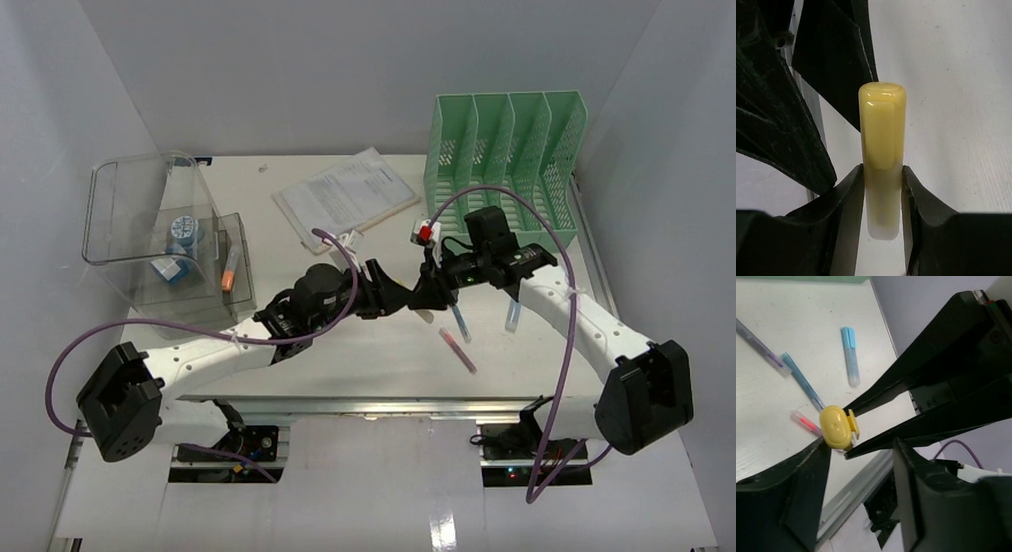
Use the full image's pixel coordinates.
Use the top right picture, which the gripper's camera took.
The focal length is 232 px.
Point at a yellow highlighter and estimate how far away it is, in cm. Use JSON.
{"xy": [881, 136], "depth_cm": 11.5}
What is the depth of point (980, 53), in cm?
30.4
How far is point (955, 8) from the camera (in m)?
0.322
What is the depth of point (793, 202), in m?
0.353
